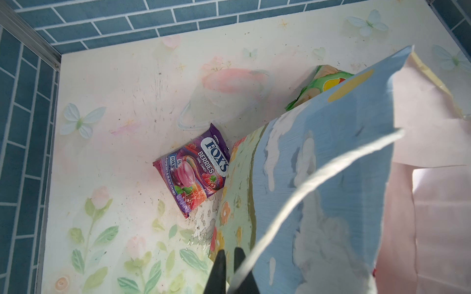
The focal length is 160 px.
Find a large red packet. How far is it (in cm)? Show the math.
Location: (192, 168)
Edges: (169, 190), (228, 151)
Span in pixels = √((228 − 169)² + (190 − 151)²) = 71 px
Actual span ≈ 14.4 cm
Distance from the camera = focal length × actual span / span in pixels = 160 × 14.4 / 71 = 32.5 cm
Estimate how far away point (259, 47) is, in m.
0.470
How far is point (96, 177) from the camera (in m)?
0.376
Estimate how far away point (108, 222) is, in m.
0.350
